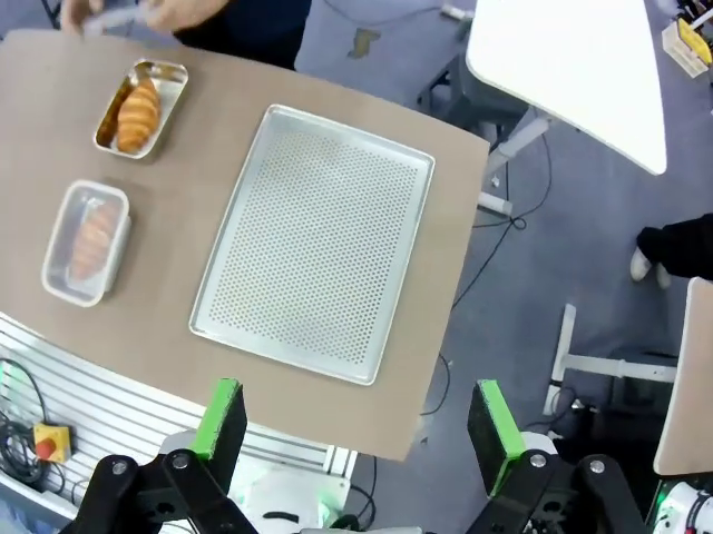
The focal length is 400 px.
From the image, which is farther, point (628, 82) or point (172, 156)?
point (628, 82)

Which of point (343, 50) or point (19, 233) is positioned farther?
point (343, 50)

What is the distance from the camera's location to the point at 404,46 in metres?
1.696

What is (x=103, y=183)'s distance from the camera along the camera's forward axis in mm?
602

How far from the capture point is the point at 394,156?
26.76 inches

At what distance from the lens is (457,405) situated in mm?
1563

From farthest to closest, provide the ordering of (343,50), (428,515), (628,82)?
1. (343,50)
2. (428,515)
3. (628,82)

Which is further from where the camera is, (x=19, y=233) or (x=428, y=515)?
(x=428, y=515)

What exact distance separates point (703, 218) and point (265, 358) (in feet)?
5.923

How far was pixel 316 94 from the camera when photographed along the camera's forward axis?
2.204ft

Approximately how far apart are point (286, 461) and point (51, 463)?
557 mm

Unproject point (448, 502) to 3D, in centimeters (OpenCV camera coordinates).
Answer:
(39.1, 98.1, 151.8)

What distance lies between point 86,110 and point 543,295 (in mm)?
1761

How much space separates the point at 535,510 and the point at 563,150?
6.752 feet

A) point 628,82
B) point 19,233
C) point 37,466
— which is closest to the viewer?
point 19,233

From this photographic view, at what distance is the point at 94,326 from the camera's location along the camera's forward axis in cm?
57.8

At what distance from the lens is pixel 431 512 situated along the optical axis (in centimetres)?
150.3

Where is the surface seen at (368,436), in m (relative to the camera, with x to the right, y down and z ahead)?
(0.017, 0.266, 0.626)

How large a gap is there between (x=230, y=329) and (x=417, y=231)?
346 millimetres

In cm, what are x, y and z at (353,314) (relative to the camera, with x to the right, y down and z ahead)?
(-0.6, 6.3, 64.1)

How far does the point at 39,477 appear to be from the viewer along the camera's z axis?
24.08 inches

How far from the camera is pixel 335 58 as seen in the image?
1640mm

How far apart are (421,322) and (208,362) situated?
353mm
